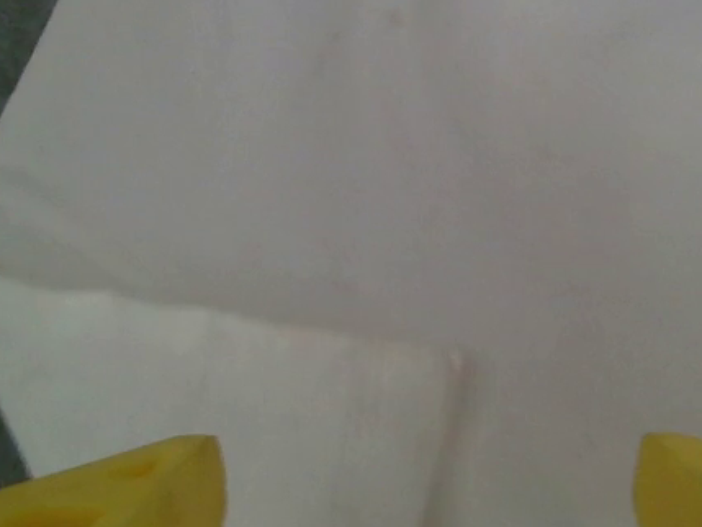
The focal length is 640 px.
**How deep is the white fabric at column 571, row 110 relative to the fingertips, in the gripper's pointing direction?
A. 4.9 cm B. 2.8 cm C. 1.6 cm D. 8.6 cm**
D. 8.6 cm

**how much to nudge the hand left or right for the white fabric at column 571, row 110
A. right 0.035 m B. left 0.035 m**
A. right 0.035 m

